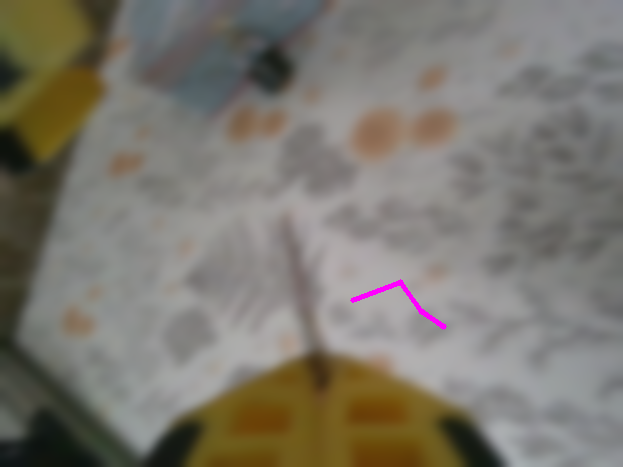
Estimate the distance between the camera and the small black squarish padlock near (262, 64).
It's roughly 0.328 metres from the lens.
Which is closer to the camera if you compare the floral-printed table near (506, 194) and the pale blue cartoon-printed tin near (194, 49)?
Pretty sure it's the floral-printed table.
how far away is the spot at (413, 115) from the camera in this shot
I'd say 0.265 metres.
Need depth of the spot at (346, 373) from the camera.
About 0.081 metres from the camera.
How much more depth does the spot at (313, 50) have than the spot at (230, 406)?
0.265 metres more distance.
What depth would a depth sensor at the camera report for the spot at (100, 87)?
Around 0.181 metres.
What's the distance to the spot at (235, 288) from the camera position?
0.323 metres from the camera.
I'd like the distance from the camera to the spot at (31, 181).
It's about 0.600 metres away.
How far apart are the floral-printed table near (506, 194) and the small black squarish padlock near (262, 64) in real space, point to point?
My estimate is 0.227 metres.
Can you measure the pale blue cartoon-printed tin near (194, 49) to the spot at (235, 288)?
0.205 metres
